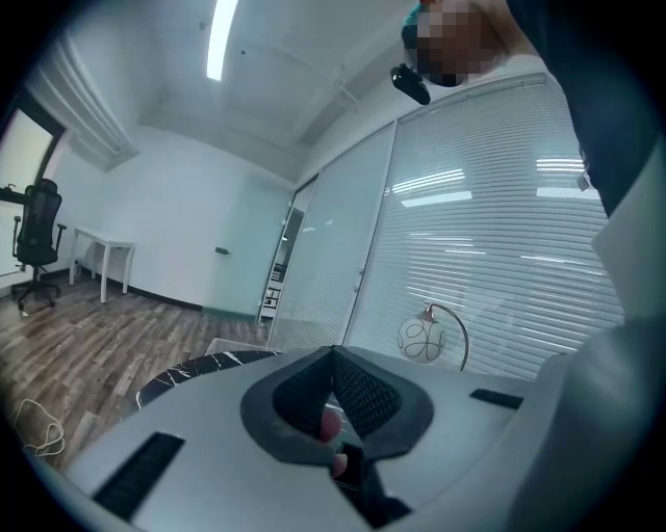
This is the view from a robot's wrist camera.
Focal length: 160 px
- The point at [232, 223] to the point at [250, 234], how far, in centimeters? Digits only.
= 31.4
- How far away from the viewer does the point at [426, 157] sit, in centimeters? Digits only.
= 67.3
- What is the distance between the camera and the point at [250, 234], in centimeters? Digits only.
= 225.9
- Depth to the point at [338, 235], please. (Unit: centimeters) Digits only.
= 110.9
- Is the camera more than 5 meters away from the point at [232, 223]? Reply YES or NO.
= NO.
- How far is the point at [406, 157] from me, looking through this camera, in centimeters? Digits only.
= 78.0
